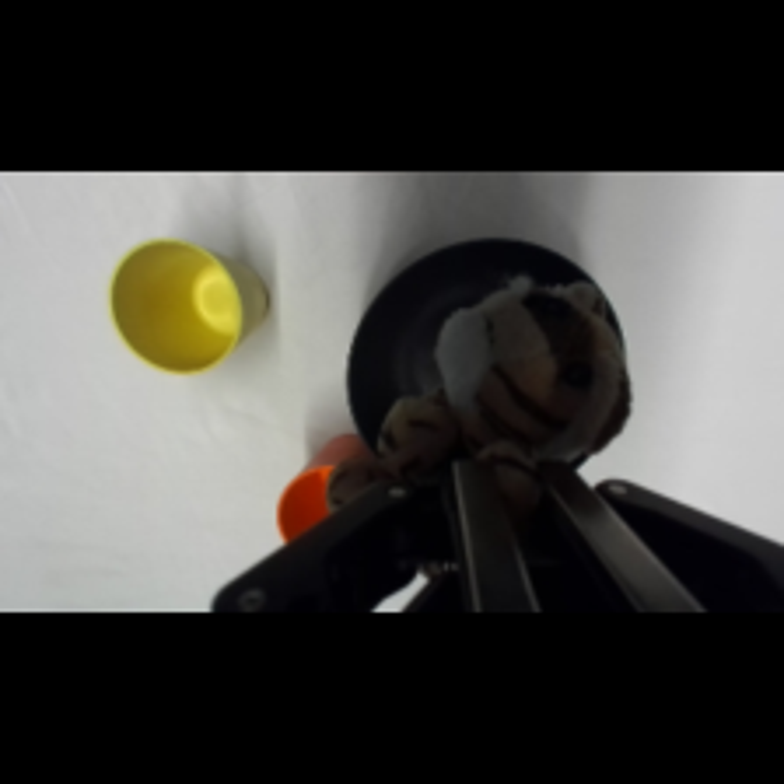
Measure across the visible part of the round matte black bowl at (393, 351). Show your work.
Real size ≈ 14.2 cm
Edge pixels: (351, 386), (536, 248)
Size in pixels = sqrt((536 - 351)^2 + (386 - 248)^2) = 231 px
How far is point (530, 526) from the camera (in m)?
0.109
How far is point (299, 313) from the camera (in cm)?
32.3
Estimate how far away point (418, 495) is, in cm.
11.1
